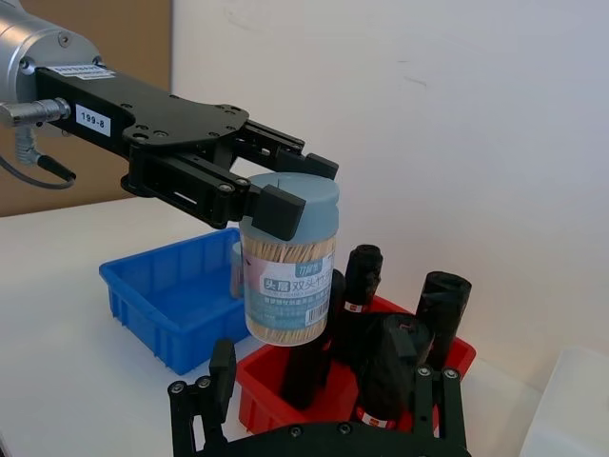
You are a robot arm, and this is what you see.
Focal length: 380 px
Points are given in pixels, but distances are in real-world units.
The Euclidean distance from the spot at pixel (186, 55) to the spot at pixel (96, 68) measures 0.68 m.
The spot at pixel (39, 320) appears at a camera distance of 0.48 m.
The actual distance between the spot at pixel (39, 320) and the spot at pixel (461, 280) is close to 0.52 m.
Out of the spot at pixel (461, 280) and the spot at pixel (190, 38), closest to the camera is the spot at pixel (461, 280).
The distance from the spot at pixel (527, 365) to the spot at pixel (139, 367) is 0.50 m.
